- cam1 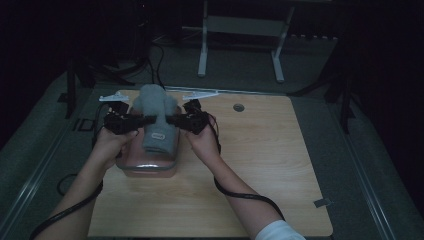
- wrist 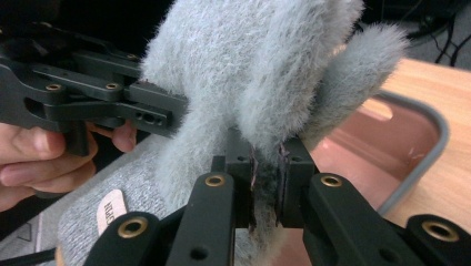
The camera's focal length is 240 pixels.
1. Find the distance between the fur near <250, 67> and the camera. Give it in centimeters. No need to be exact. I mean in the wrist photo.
11 centimetres
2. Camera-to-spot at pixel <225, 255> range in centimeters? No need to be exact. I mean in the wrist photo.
5 centimetres
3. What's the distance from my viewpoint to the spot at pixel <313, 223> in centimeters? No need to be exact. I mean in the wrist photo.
7 centimetres
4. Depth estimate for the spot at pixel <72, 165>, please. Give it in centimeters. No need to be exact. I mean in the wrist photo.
16 centimetres
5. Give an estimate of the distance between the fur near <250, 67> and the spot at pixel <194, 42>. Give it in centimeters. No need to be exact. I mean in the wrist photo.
3 centimetres
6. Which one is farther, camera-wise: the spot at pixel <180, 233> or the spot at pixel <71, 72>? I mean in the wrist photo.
The spot at pixel <71, 72>
